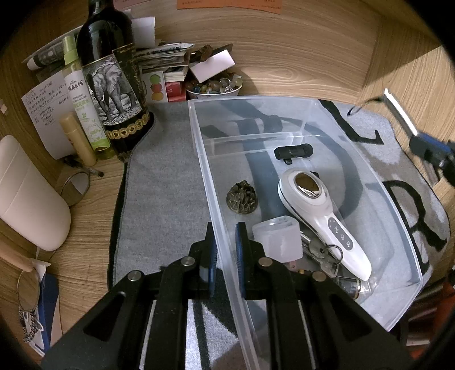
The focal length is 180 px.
Operator: To grasp the dark pinecone-like ornament at x=242, y=197, what opening width is needed?
Options: 3.2 centimeters | 6.7 centimeters | 14.2 centimeters
Robot: 3.2 centimeters
Operator: When you look at this picture and think about how far things are from the camera, which would you say is nearer, the dark wine bottle at x=114, y=85 or the grey mat at x=165, y=176?
Options: the grey mat | the dark wine bottle
Robot: the dark wine bottle
Operator: Quick check: how far is the grey mat at x=165, y=176 from the dark pinecone-like ornament at x=242, y=197?
Options: 5.5 centimeters | 10.0 centimeters
Robot: 10.0 centimeters
Operator: What's the 3D distance the black clip at x=293, y=151 to the white plastic block at x=277, y=238?
Options: 25.6 centimeters | 12.2 centimeters
Robot: 12.2 centimeters
